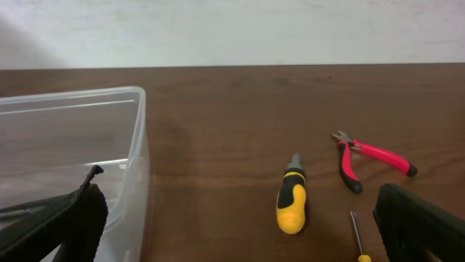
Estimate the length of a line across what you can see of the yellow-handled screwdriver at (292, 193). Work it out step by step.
Actual size: about 2.6 cm
Edges: (278, 193), (305, 193)
Size in the image = 305 - 278 = 27 px
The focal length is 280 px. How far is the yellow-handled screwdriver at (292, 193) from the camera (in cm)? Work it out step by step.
Distance from the camera = focal length * actual size / size in the image = 280 * 2.6 / 27 = 27.0 cm
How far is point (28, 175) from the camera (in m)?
0.340
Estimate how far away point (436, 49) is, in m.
0.600
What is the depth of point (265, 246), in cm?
25.9
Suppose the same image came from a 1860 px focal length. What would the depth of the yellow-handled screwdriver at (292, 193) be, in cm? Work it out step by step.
Distance from the camera = focal length * actual size / size in the image = 1860 * 2.6 / 27 = 179.1 cm
